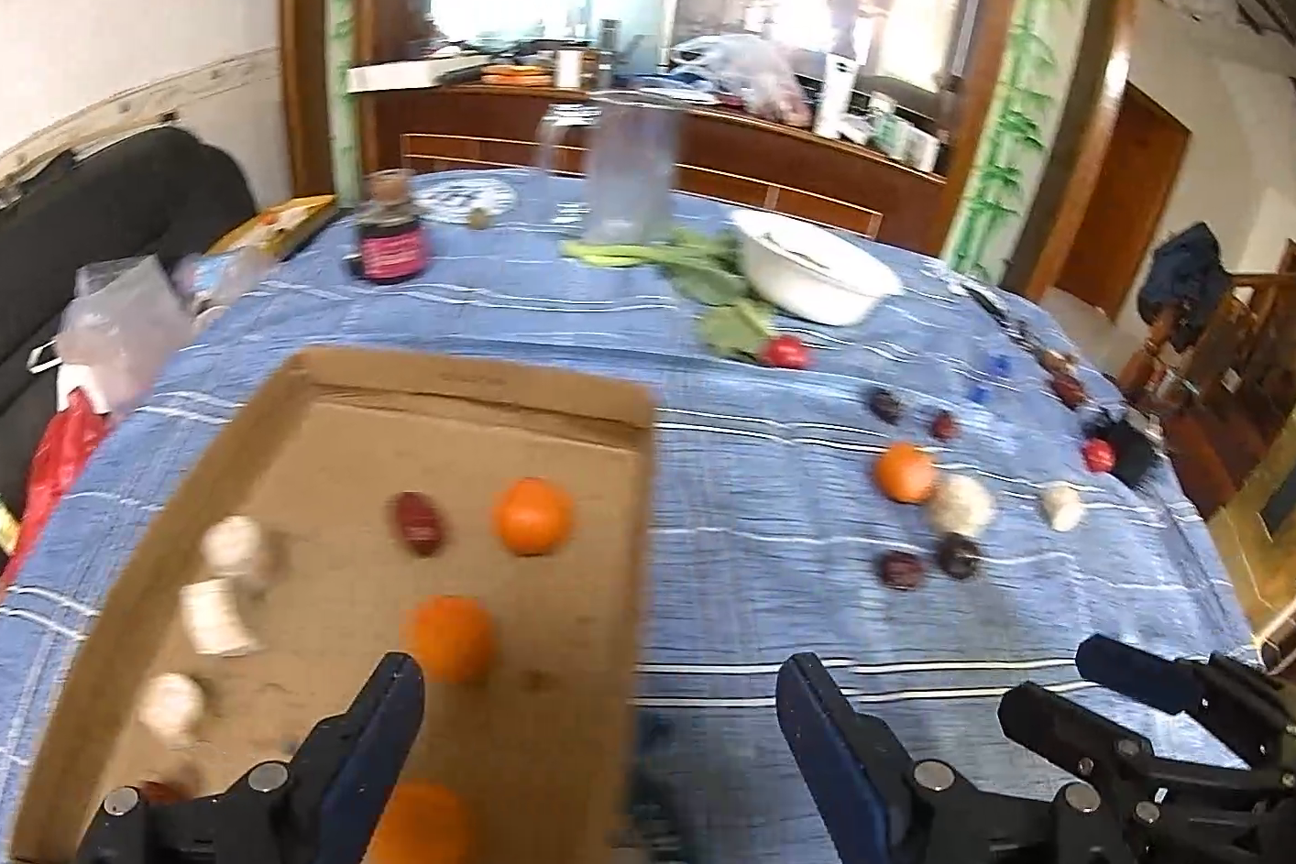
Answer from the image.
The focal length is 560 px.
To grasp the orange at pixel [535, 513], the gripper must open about 32 millimeters.
